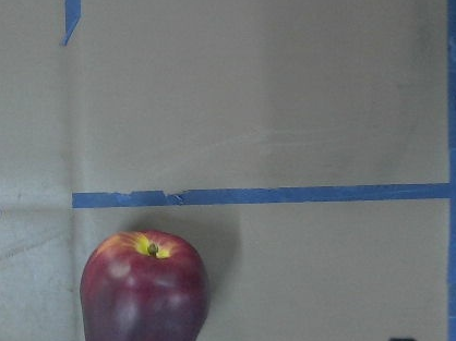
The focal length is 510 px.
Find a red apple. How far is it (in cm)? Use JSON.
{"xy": [144, 290], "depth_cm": 27.7}
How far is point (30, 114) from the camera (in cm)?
32.4
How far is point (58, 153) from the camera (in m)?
0.326
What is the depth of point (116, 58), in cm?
32.1
